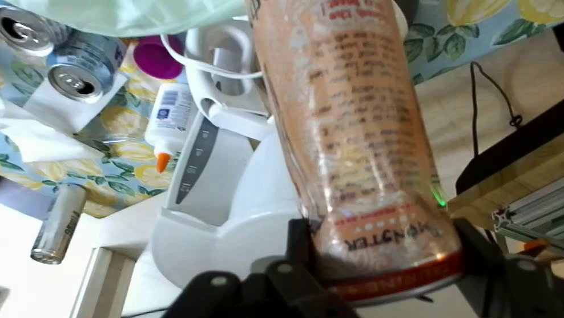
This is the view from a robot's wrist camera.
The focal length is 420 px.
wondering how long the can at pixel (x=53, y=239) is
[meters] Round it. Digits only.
0.15
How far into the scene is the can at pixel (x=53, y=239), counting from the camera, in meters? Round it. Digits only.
0.79
